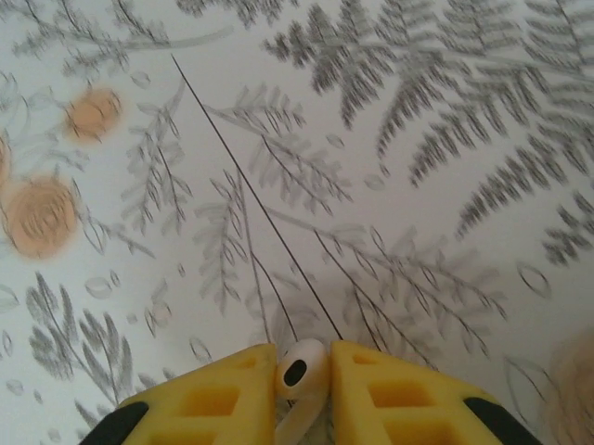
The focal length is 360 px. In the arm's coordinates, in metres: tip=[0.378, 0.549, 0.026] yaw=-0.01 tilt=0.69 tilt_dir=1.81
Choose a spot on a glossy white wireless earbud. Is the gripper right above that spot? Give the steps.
Glossy white wireless earbud: pixel (299, 370)
Where the gripper would land: (304, 360)
Error right in the picture ≈ 0.000 m
Error up in the picture ≈ -0.001 m
Picture right, in the arm's axes = (cos(yaw), sin(yaw)) = (cos(-0.01), sin(-0.01)) = (1.000, -0.010)
Picture up, in the arm's axes = (-sin(yaw), cos(yaw)) = (0.010, 1.000)
Move = error right × picture right + error up × picture up = 0.000 × (1.000, -0.010) + (-0.001) × (0.010, 1.000) = (0.000, -0.001) m
New position = tip + move = (0.378, 0.549) + (0.000, -0.001) = (0.378, 0.548) m
Length of the move = √(0.000² + (-0.001)²) = 0.001 m
Lined up (within 0.02 m)? 0.001 < 0.02, so yes
